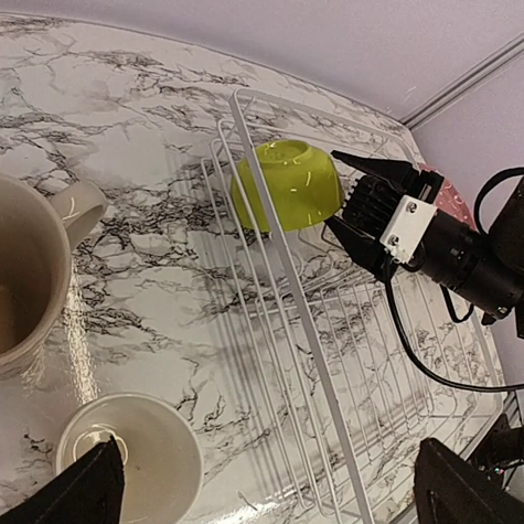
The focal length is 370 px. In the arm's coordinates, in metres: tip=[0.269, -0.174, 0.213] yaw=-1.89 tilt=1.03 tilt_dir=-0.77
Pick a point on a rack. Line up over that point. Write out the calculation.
Rack: at (365, 424)
Where the gripper would land: (128, 446)
Gap right in the picture ≈ 0.288 m
Gap up in the picture ≈ 0.020 m
Picture right, in the arm's axes = (cos(yaw), sin(yaw)) = (cos(-1.89), sin(-1.89)) = (-0.314, -0.949)
Picture up, in the arm's axes = (-sin(yaw), cos(yaw)) = (0.949, -0.314)
Move = gap right · picture right + gap up · picture up = 0.288 · (-0.314, -0.949) + 0.020 · (0.949, -0.314) = (-0.071, -0.280) m
Goal = tip + move = (0.269, -0.174) + (-0.071, -0.280) = (0.198, -0.454) m
Length of the move = √((-0.071)² + (-0.280)²) = 0.289 m
Lined up before the move (within 0.02 m)? 0.289 ≥ 0.02, so no
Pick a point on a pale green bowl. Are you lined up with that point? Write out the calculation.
Pale green bowl: at (299, 171)
Where the gripper would land: (128, 446)
Gap right in the picture ≈ 0.104 m
Gap up in the picture ≈ 0.220 m
Picture right, in the arm's axes = (cos(yaw), sin(yaw)) = (cos(-1.89), sin(-1.89)) = (-0.314, -0.949)
Picture up, in the arm's axes = (-sin(yaw), cos(yaw)) = (0.949, -0.314)
Move = gap right · picture right + gap up · picture up = 0.104 · (-0.314, -0.949) + 0.220 · (0.949, -0.314) = (0.176, -0.168) m
Goal = tip + move = (0.269, -0.174) + (0.176, -0.168) = (0.445, -0.342) m
Length of the move = √(0.176² + (-0.168)²) = 0.243 m
Lined up (within 0.02 m)? 0.243 ≥ 0.02, so no
